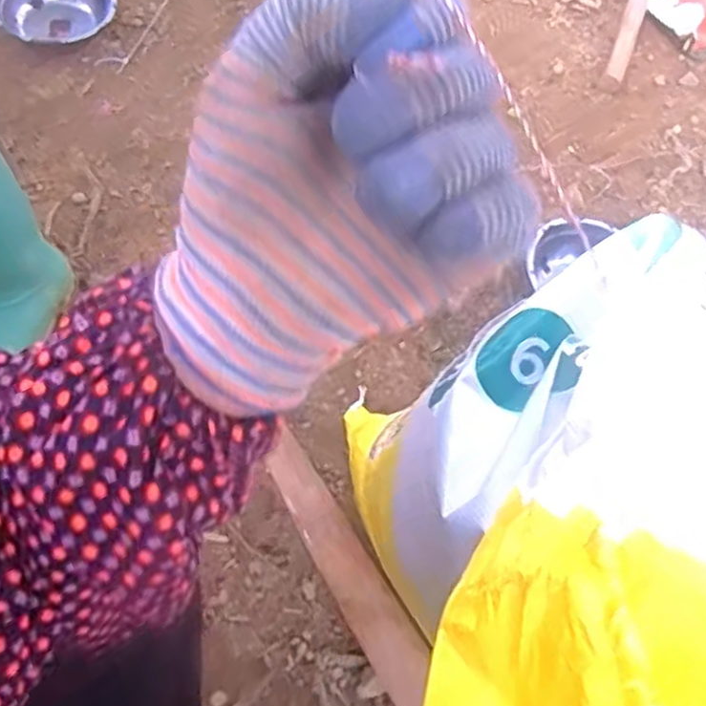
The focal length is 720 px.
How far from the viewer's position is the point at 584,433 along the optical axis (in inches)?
11.81

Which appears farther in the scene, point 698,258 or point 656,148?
point 656,148

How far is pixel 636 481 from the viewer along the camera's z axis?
0.277 m

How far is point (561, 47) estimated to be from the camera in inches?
47.32

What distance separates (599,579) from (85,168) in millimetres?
875

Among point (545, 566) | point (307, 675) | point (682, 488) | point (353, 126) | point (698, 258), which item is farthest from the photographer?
point (307, 675)

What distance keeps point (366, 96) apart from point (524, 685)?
175mm

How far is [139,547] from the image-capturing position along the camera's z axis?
0.238 meters

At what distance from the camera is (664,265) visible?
39.7cm

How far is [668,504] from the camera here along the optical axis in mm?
270

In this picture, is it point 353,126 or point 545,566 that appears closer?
point 353,126

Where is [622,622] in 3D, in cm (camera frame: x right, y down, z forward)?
(7.6, 7.4, 23.1)

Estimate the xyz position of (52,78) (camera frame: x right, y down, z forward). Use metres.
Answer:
(-0.438, -0.400, 0.955)

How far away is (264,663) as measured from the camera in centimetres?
75.6

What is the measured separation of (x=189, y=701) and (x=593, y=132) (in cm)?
101.5

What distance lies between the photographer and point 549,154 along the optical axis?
1.131 m

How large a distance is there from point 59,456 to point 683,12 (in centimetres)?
137.3

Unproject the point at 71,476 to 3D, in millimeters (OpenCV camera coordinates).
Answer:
(-90, 37, 228)

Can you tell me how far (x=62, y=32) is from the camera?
1015 millimetres

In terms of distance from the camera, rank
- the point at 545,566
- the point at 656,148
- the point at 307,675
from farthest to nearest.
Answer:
1. the point at 656,148
2. the point at 307,675
3. the point at 545,566

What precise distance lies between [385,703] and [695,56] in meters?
1.146

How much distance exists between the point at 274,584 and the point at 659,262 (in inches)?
21.54
